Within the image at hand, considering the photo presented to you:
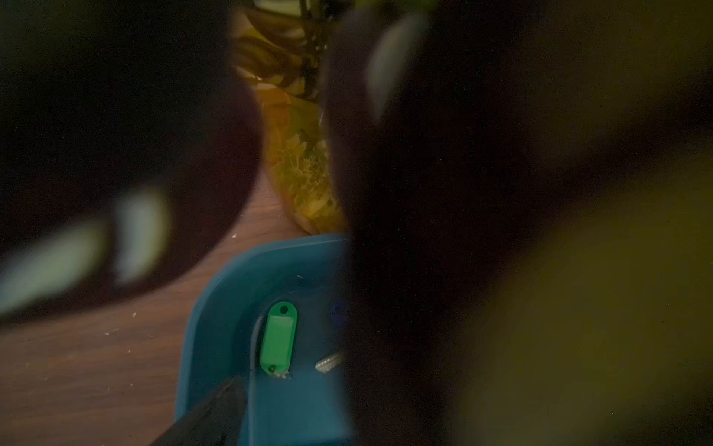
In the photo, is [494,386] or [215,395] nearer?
[494,386]

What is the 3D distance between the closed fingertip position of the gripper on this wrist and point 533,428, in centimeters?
5.7

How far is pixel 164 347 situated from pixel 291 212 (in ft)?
0.433

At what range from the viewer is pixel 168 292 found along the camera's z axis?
0.647 ft

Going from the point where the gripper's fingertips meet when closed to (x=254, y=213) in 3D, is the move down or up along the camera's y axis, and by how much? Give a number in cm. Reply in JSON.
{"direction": "up", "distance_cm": 6.9}

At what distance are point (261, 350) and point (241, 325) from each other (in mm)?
23

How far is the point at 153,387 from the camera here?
17.4 cm

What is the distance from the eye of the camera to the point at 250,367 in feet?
0.586

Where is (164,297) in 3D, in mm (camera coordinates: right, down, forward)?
(-150, 44, 195)

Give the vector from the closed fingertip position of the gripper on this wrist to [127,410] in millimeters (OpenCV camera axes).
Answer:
(-155, 59, 73)

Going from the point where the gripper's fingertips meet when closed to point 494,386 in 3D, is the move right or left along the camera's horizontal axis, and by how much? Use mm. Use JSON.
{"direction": "right", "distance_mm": 31}

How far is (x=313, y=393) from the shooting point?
6.85 inches

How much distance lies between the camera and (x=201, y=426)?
70 millimetres

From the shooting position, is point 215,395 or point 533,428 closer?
point 533,428

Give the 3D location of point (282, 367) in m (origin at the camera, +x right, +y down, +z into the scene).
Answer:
(-0.052, 0.087, 0.177)

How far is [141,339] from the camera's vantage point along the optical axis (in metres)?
0.184

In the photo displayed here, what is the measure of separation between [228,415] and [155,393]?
0.141 m

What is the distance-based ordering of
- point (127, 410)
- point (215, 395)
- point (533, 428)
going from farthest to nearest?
1. point (127, 410)
2. point (215, 395)
3. point (533, 428)

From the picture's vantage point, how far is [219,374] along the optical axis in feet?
0.473

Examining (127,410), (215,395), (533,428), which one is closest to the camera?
(533,428)

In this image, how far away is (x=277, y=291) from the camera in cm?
19.7

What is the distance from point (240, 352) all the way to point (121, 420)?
8.6cm

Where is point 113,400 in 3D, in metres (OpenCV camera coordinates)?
(-0.166, 0.104, 0.170)

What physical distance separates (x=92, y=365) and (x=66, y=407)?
25mm

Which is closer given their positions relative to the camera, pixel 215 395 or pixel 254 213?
pixel 215 395

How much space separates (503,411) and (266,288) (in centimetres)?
16.3

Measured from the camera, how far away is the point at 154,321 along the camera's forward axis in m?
0.189
